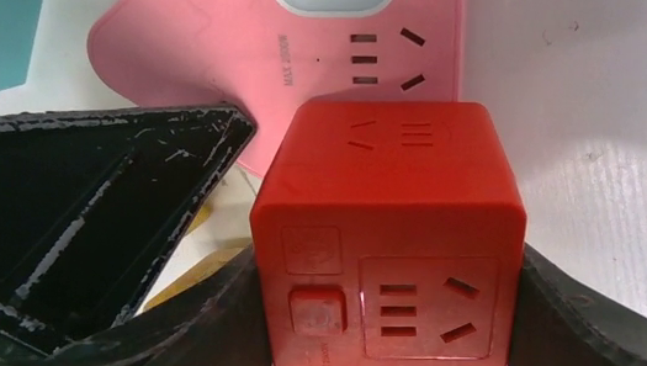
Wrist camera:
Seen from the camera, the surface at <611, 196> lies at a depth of 6.6 in.
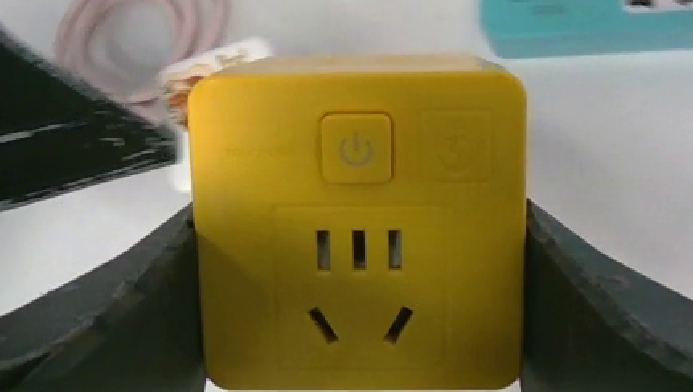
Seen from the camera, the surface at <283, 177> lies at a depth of 5.0 in.
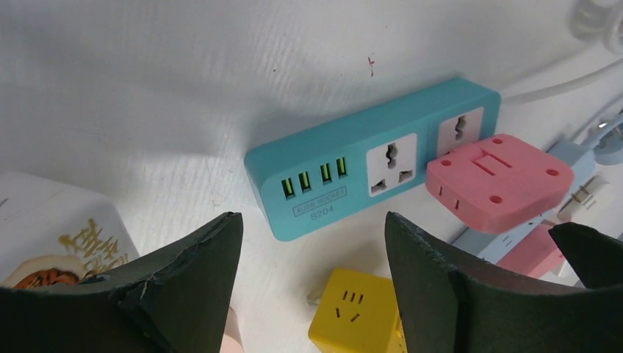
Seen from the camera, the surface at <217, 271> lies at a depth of 4.5 in.
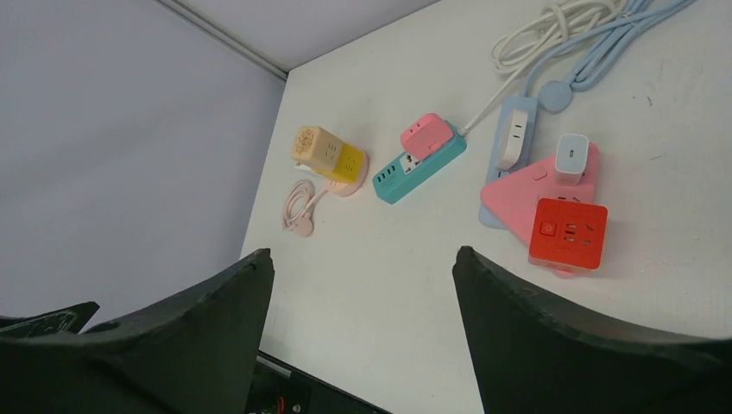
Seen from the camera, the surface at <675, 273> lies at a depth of 13.7 in.
